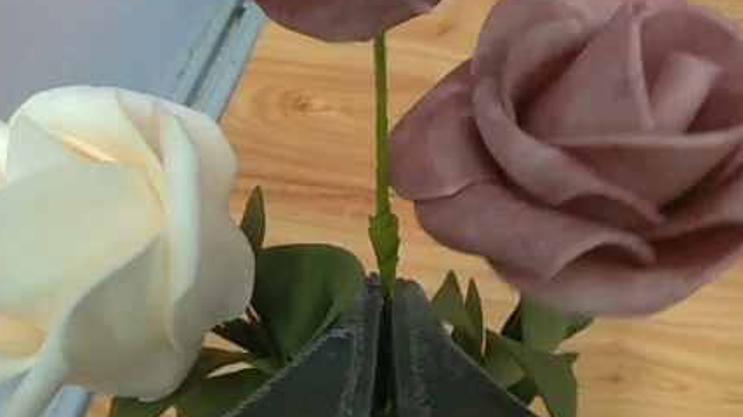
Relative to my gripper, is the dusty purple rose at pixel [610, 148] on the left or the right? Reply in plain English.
The dusty purple rose at pixel [610, 148] lies to the gripper's right.
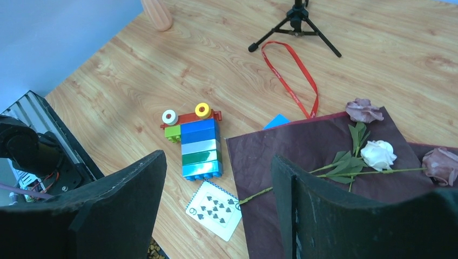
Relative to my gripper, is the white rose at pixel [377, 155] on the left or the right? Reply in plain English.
The white rose at pixel [377, 155] lies to the gripper's right.
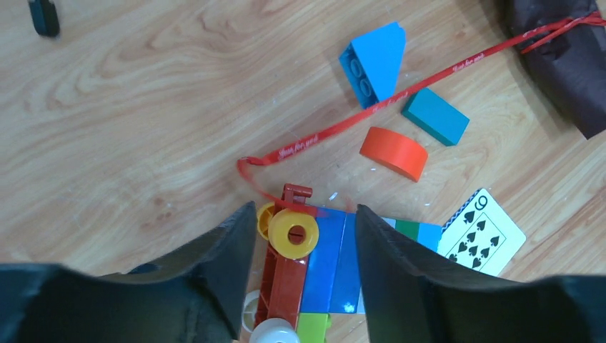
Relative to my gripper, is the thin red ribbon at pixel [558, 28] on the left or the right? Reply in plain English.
The thin red ribbon at pixel [558, 28] lies to the gripper's right.
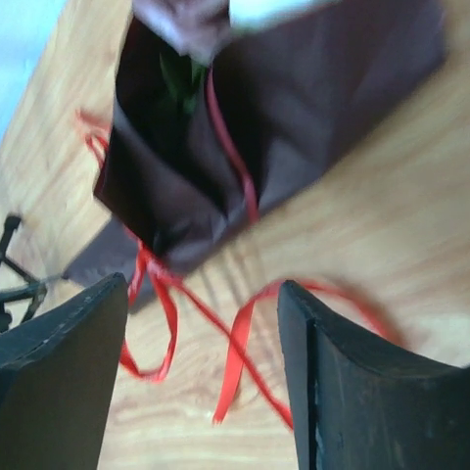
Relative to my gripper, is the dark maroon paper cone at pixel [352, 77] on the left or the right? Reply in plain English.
The dark maroon paper cone at pixel [352, 77] lies to the gripper's right.
